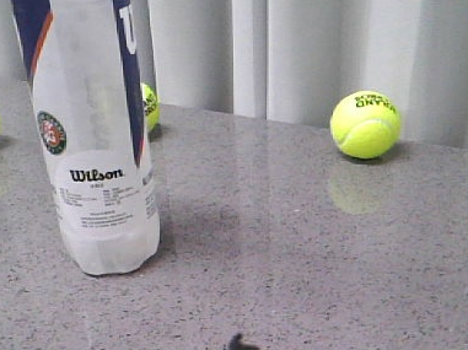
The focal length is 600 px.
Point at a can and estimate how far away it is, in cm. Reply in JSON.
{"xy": [71, 10], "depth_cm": 34.8}
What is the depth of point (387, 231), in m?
0.51
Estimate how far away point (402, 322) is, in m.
0.40
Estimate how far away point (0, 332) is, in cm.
40.5
